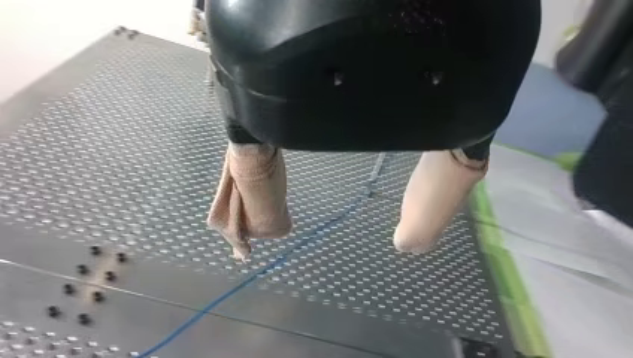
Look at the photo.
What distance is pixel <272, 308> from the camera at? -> Around 54 cm.
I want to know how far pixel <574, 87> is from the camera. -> About 145 cm.
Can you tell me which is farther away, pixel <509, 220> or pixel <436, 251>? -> Pixel <509, 220> is deeper.
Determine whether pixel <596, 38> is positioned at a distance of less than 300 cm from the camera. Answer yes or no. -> Yes
